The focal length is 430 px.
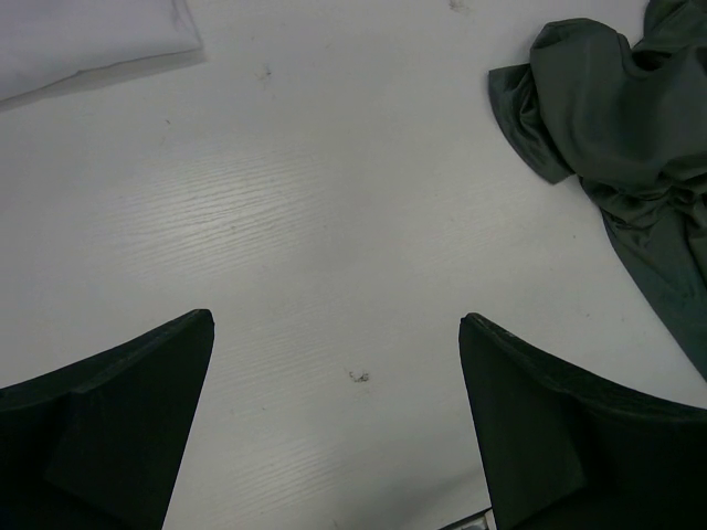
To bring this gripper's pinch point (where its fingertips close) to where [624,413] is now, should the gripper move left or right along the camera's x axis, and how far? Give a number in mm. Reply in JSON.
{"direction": "right", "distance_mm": 46}

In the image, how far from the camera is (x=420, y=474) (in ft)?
1.160

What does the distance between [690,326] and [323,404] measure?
0.349 m

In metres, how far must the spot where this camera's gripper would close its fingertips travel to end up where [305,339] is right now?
0.210

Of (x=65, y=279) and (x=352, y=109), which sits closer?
(x=65, y=279)

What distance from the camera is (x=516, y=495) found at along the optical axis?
98 millimetres

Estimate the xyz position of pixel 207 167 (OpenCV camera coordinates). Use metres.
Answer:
(-0.118, -0.087, 0.359)

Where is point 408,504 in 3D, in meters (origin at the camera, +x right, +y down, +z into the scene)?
(0.048, 0.190, 0.350)

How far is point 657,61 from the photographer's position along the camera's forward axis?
383 mm

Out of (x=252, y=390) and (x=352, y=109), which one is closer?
(x=252, y=390)

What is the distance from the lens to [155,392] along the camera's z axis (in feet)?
0.351

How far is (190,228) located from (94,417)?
0.288 meters

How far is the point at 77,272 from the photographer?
33.7 cm

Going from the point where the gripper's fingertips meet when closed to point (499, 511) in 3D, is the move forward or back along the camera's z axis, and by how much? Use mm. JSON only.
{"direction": "back", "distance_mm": 41}

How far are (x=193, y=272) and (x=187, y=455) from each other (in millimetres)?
143

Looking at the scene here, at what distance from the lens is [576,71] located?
1.242ft

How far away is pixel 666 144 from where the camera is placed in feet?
1.128

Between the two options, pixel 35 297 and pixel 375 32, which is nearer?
pixel 35 297

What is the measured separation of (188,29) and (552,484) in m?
0.406

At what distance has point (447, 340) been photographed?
1.210ft

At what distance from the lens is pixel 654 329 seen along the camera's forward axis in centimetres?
39.5

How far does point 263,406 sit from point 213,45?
30.9 centimetres

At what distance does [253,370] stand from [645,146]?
367mm

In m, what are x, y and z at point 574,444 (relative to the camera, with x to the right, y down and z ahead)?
(0.038, 0.029, 0.072)

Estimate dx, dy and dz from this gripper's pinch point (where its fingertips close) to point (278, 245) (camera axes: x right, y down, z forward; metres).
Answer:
(-0.053, -0.039, 0.210)
